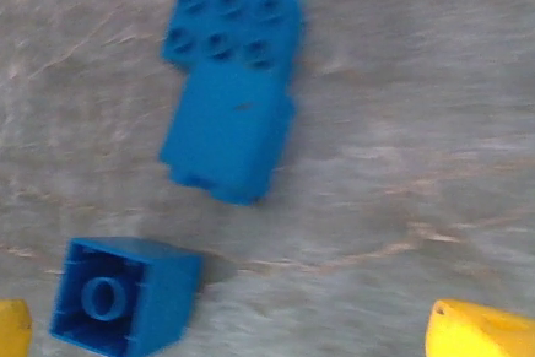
Along the camera's left-right direction, which way would the lone brick at (x=125, y=297) have to move to get closer to the taller block at (x=230, y=141): right or left?
Right.
Were this image turned on its side counterclockwise, would the lone brick at (x=125, y=297) be shown above or below the studded brick at (x=233, y=25)?
Below.
